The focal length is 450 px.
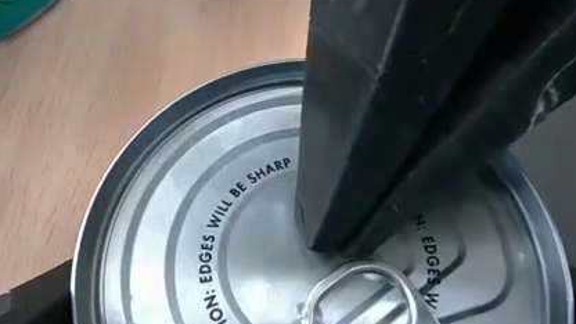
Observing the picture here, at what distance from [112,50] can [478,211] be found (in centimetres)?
11.8

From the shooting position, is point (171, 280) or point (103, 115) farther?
point (103, 115)

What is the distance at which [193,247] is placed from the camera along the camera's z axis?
78mm

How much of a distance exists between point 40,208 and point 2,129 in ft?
0.100

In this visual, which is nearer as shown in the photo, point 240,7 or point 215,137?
point 215,137

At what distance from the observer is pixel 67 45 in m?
0.144

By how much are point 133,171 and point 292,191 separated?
0.099 ft

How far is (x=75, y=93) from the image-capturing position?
13.9 centimetres

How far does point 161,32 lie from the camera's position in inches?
5.71

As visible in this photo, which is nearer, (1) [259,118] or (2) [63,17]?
(1) [259,118]

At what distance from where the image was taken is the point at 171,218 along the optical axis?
80 millimetres

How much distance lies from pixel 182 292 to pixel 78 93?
0.091m

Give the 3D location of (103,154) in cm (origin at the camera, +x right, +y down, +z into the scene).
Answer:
(-5.6, -0.2, 13.2)

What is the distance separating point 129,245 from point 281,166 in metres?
0.031

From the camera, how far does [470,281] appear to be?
0.080 meters

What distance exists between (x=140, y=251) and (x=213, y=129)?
0.088ft

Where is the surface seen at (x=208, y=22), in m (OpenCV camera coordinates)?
(-0.026, -0.045, 0.146)

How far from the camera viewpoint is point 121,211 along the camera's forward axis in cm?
8.0

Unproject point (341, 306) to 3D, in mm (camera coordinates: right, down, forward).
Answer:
(9, 24, 75)

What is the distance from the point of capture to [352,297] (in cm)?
7.6

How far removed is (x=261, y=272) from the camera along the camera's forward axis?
7.8cm
